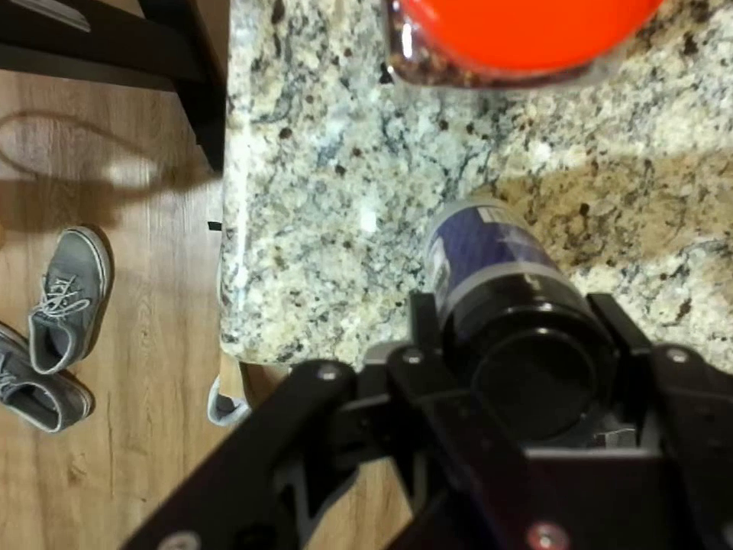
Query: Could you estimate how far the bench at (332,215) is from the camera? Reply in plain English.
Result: Around 0.257 m.
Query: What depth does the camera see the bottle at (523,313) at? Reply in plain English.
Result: That's 0.131 m.
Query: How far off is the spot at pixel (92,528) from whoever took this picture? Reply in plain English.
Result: 1.369 m.
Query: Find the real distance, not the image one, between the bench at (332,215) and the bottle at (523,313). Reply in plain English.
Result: About 0.141 m, straight-line.
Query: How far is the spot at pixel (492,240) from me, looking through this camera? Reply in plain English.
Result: The spot at pixel (492,240) sits about 0.172 m away.
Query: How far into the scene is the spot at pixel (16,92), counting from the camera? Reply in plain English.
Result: It's about 1.114 m away.
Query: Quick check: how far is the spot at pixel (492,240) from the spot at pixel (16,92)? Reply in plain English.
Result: Best guess: 1.216 m.
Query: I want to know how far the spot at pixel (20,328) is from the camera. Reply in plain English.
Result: 1.240 m.
